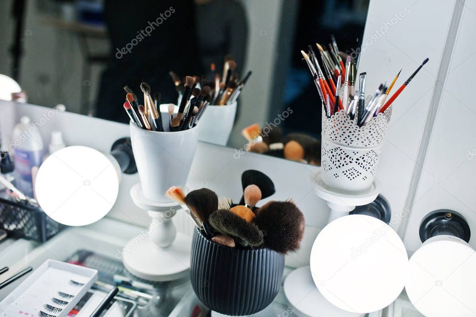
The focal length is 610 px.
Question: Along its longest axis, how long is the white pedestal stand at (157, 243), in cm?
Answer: 14.5 cm

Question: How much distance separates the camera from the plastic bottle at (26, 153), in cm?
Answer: 97.8 cm

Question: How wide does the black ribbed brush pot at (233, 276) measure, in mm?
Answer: 113 mm

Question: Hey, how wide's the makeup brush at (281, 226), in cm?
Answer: 6.6 cm

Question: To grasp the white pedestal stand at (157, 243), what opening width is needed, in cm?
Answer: 9.9 cm

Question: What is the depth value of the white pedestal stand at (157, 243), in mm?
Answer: 894 mm

